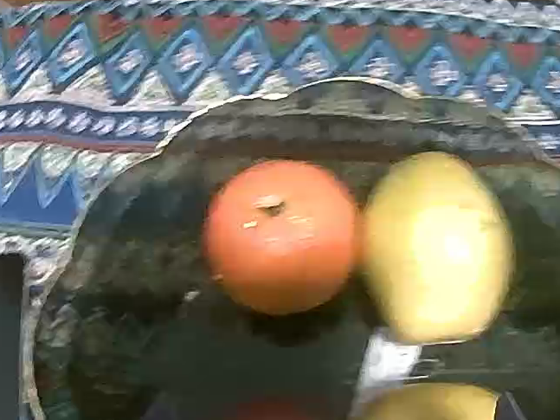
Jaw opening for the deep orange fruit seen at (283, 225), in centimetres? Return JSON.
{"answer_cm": 6.1}

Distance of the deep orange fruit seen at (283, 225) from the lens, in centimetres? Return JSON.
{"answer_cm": 19.9}

